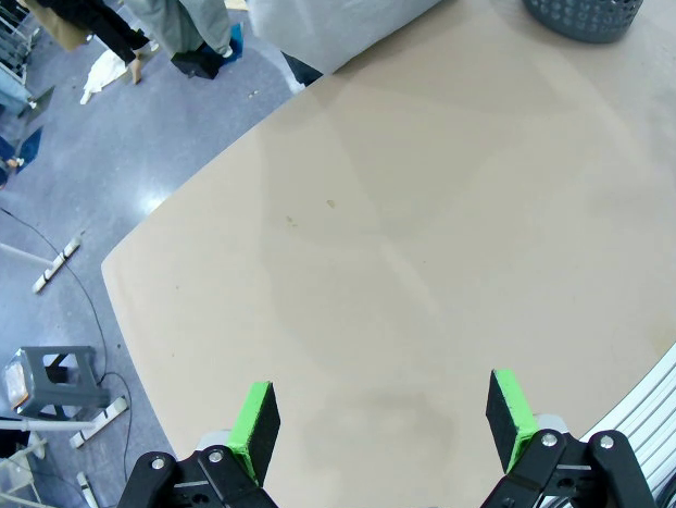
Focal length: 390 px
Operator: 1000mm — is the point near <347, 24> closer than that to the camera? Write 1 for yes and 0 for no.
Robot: 1
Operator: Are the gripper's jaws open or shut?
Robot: Wide open
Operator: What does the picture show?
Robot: A robot's two grippers reach over a mostly bare beige table, with a dark basket at the far edge and people, a stool and cables on the grey floor beyond.
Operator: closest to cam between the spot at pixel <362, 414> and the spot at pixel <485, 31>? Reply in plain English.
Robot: Weighing the spot at pixel <362, 414> against the spot at pixel <485, 31> for camera distance, the nearer is the spot at pixel <362, 414>.
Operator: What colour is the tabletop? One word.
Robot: Beige
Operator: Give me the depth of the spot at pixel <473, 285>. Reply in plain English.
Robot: The distance between the lens and the spot at pixel <473, 285> is 409mm.
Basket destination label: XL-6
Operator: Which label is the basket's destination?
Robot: XL-6
